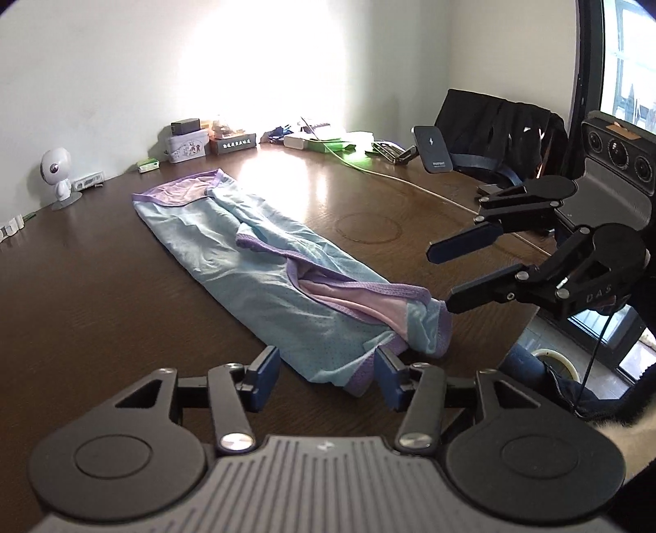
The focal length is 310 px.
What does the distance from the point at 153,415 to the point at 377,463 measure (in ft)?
0.176

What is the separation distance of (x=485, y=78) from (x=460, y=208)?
41.43 inches

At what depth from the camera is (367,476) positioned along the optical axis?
0.047 m

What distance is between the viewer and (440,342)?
193 millimetres

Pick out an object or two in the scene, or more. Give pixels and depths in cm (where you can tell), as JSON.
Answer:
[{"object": "light-blue garment", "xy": [263, 267], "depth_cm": 25.4}, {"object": "dark wooden table", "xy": [82, 295], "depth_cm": 24.8}, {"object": "white cable", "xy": [431, 191]}]

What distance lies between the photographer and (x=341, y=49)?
78.7 centimetres

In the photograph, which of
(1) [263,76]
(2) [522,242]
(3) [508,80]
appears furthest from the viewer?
(3) [508,80]

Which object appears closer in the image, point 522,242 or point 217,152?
point 522,242

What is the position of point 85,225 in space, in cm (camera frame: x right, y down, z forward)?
(-40.1, -8.7, 38.4)

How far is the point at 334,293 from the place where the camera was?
0.749 feet

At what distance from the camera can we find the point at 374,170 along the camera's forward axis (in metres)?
0.541

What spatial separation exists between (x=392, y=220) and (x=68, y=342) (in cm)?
38.3

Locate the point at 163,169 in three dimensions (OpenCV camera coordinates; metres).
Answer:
(-0.373, -0.244, 0.591)

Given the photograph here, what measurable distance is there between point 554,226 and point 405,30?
1.143 m

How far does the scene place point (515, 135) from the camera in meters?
0.709

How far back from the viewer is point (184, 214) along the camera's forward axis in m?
0.363

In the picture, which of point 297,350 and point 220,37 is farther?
point 220,37

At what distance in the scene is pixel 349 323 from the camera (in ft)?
0.663
